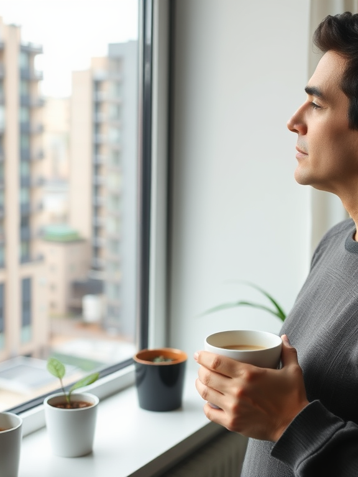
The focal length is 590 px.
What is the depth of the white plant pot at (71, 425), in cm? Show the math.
Opposite edges: (74, 393), (74, 457)
Actual span: about 14.5 cm
Span in pixels = 457 - 393 = 64 px
Depth = focal length * actual span / span in pixels = 590 * 14.5 / 64 = 133.7 cm
